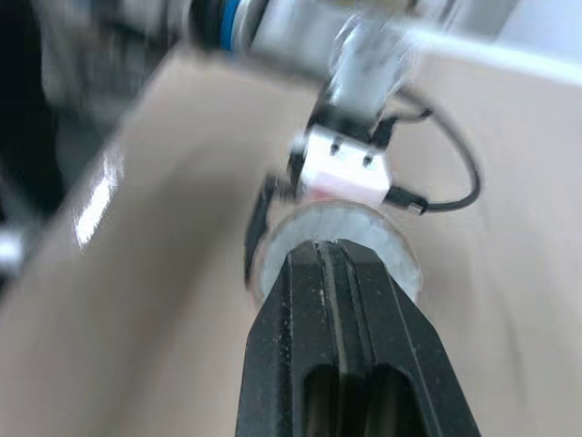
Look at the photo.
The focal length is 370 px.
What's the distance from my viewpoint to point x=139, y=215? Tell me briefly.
Point x=139, y=215 sits about 306 mm away.

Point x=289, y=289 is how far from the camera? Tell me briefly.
Close to 68 mm.

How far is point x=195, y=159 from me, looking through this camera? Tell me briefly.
Estimated at 359 mm.

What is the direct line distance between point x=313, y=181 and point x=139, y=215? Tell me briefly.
Approximately 178 mm.

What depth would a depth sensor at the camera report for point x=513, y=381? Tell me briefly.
Estimated at 278 mm.

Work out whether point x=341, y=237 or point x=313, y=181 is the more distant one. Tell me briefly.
The farther one is point x=313, y=181.

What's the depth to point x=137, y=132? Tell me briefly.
Roughly 368 mm.

